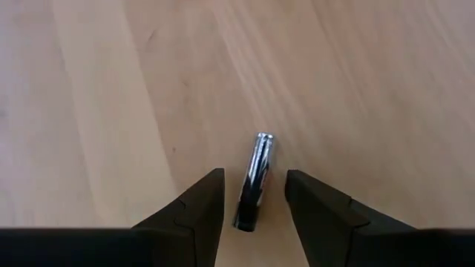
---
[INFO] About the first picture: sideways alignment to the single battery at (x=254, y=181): left: 0.4 cm
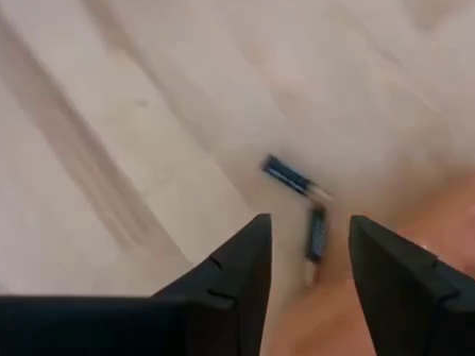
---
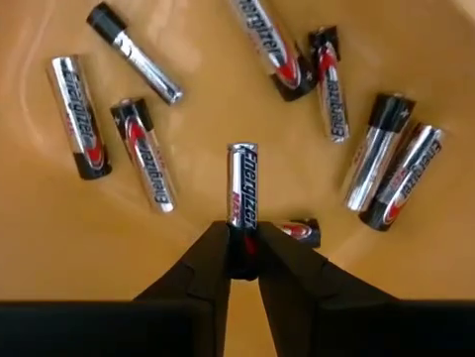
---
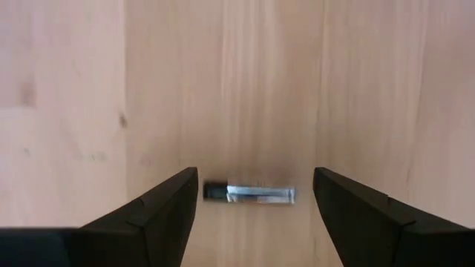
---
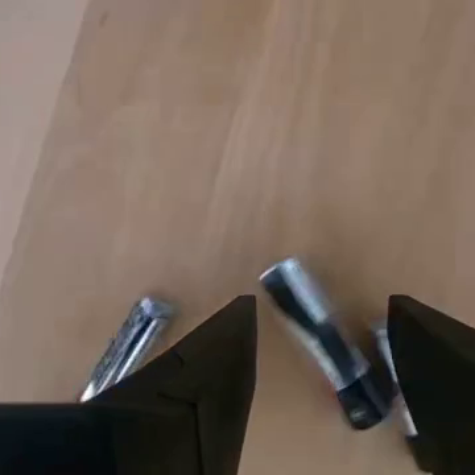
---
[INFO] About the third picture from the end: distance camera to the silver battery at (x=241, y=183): 10.0 cm
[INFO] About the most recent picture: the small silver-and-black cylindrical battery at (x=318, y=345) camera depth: 11.0 cm
